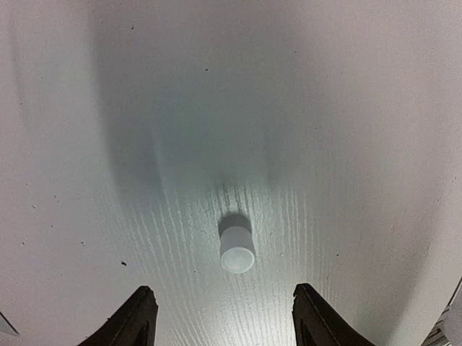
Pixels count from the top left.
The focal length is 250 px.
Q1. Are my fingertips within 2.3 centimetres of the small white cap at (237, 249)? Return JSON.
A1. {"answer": false}

